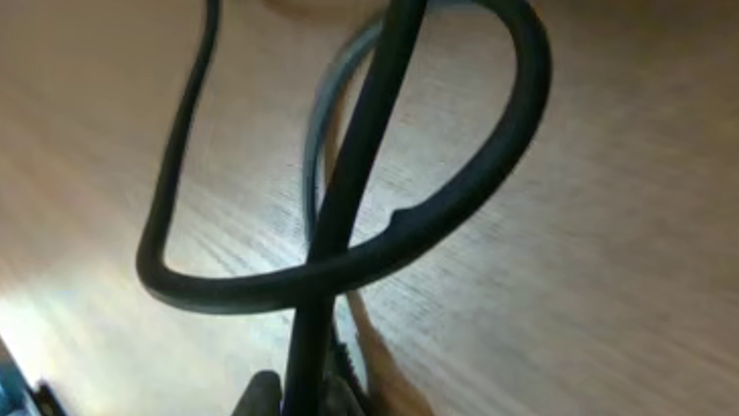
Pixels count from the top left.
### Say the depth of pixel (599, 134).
roughly 0.147 meters

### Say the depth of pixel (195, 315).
roughly 0.333 meters

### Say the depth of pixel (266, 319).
roughly 0.276 meters

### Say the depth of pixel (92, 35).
roughly 0.352 meters

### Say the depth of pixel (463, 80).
roughly 0.170 meters

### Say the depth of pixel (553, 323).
roughly 0.169 meters

